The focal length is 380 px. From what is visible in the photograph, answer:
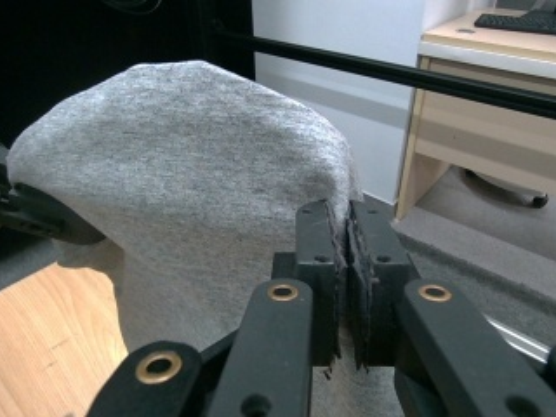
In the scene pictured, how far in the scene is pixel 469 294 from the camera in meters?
1.21

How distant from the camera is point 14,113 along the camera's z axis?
1225 millimetres

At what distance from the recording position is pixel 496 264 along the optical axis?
4.267 ft

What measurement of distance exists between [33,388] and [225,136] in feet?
1.45

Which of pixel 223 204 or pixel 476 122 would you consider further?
pixel 476 122

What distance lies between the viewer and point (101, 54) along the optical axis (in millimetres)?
1324

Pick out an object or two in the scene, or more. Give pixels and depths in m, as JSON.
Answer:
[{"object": "hat", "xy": [190, 174], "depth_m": 0.132}, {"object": "beige desk", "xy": [539, 145], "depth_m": 1.069}]

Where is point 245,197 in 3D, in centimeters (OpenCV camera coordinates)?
(-1.0, -0.4, 12.6)

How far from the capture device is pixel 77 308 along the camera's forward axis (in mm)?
509

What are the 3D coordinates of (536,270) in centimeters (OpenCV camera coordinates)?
(91.4, 21.9, 126.7)

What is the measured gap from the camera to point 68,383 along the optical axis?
16.72 inches

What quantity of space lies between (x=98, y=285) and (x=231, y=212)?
48.5 cm

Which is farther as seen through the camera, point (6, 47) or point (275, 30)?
point (275, 30)

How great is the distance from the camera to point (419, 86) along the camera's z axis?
0.90m

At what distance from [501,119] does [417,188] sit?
51.2 centimetres

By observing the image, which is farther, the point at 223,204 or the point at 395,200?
the point at 395,200

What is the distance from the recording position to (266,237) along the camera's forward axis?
127mm

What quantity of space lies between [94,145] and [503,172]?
1.32 m
